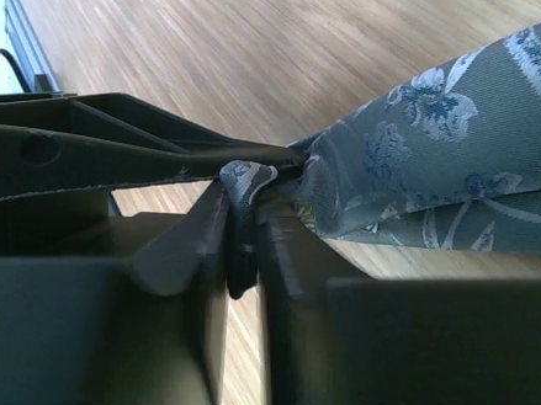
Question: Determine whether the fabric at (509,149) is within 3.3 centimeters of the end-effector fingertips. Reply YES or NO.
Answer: NO

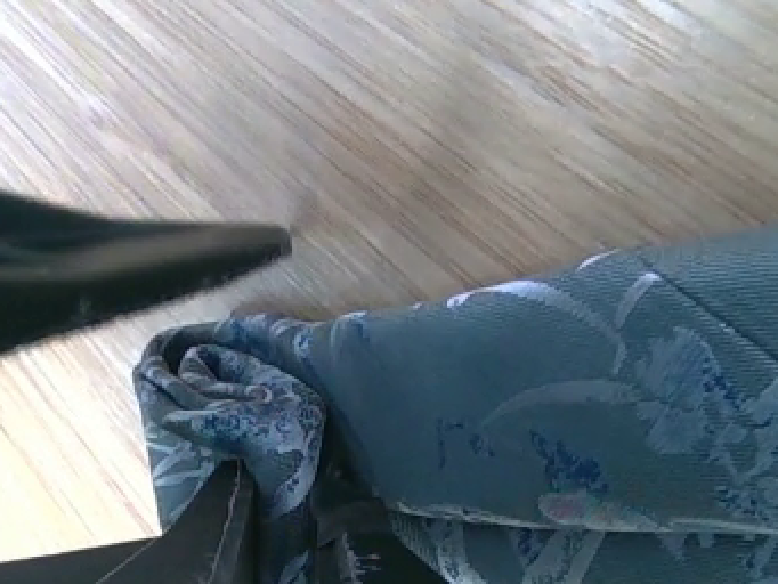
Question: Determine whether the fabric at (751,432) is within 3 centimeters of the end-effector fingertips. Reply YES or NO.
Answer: NO

